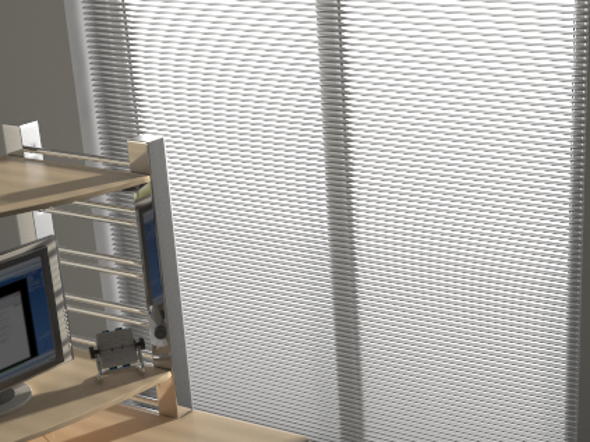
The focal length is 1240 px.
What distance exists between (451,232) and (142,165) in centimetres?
112

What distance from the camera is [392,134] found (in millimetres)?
4072

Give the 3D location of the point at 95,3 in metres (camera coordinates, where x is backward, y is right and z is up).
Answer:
(-4.63, -0.70, 0.77)

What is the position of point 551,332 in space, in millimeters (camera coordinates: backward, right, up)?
(-3937, 829, -358)

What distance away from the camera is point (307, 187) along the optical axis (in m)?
4.33

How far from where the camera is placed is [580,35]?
3.61 m

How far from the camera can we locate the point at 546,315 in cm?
396

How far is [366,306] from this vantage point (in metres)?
4.35

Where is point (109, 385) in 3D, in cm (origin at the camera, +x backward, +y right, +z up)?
(-356, -52, -47)

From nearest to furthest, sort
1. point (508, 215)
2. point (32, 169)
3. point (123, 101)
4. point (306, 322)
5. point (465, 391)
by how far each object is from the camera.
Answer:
point (32, 169) → point (508, 215) → point (465, 391) → point (306, 322) → point (123, 101)

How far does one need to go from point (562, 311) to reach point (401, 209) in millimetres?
648

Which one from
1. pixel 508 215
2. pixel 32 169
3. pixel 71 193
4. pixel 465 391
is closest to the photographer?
pixel 71 193

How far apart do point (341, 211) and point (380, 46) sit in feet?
1.98

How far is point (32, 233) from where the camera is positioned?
3.80 metres

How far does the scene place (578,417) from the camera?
390 centimetres

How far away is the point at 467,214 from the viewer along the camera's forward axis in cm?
400

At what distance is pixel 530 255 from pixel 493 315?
0.26 m

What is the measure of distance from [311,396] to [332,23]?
4.57ft

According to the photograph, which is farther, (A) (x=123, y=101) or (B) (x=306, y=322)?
(A) (x=123, y=101)

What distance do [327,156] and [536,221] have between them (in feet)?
2.55

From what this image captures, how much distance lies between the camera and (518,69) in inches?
148

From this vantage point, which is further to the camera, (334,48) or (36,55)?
(36,55)

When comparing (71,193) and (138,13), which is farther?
(138,13)
